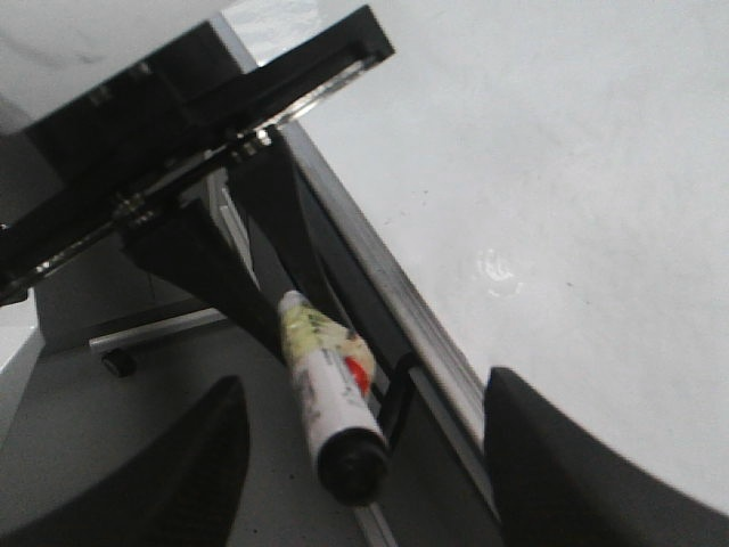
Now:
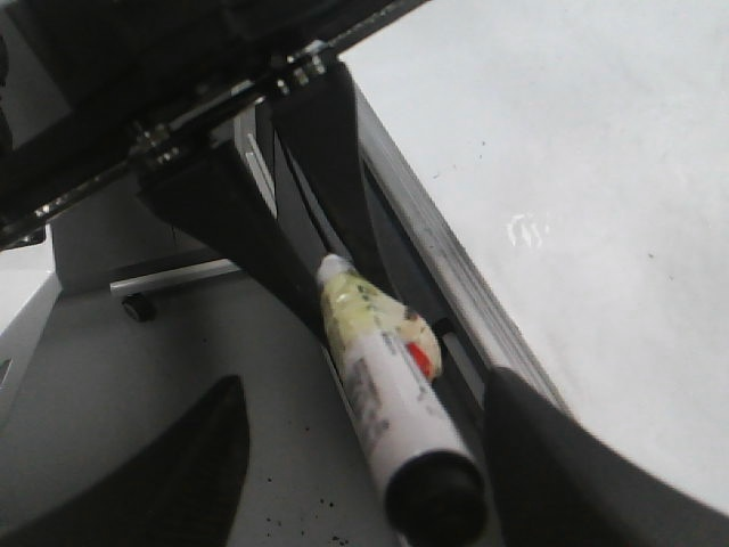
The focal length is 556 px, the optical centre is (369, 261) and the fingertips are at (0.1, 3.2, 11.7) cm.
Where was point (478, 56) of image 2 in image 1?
[417, 116]
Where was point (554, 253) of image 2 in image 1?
[490, 286]
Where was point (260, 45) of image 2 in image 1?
[214, 126]
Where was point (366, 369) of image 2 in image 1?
[308, 377]
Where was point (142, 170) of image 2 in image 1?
[125, 229]
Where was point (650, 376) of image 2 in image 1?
[576, 390]
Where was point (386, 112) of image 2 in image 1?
[342, 167]
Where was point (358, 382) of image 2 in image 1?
[302, 387]
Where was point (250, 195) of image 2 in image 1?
[215, 245]
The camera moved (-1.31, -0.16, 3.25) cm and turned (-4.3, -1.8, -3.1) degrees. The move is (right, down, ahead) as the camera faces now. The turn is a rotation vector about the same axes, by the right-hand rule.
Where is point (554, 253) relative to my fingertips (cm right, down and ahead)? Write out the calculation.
Same point in image 1: (490, 286)
Lens distortion: small
With the camera's turn undone = (490, 286) rotated by (4.3, 1.8, 3.1) degrees = (508, 251)
Parallax in x = 508 - 554 = -46 px
Pixels from centre = 508 - 369 = 139 px
Depth = (focal length * move right - pixels from centre * move ahead) / parallax = (556 * (-1.31) - 139 * 3.25) / (-46) = (-728.36 - 451.75) / (-46) = -1180.11 / (-46) = 25.7 cm
Right of the camera = (x - centre x) * depth / focal length = (554 - 369) * 25.7 / 556 = 8.6 cm
Down from the camera = (y - centre y) * depth / focal length = (253 - 261) * 25.7 / 556 = -0.4 cm
From the fingertips = (right, down, depth) - fingertips = (8.6, -0.4, 25.7) - (0.1, 3.2, 11.7) = (8.5, -3.6, 14.0) cm
Between the fingers? no
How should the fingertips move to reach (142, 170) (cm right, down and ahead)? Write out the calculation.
Same point in image 1: (125, 229)
Lens distortion: small
With the camera's turn undone = (125, 229) rotated by (4.3, 1.8, 3.1) degrees = (147, 175)
Parallax in x = 147 - 142 = 5 px, too small to triangulate
Estimated depth ≈ 13.3 cm
Right of the camera = (x - centre x) * depth / focal length = (142 - 369) * 13.3 / 556 = -5.4 cm
Down from the camera = (y - centre y) * depth / focal length = (170 - 261) * 13.3 / 556 = -2.2 cm
From the fingertips = (right, down, depth) - fingertips = (-5.4, -2.2, 13.3) - (0.1, 3.2, 11.7) = (-5.5, -5.4, 1.6) cm
Between the fingers? no
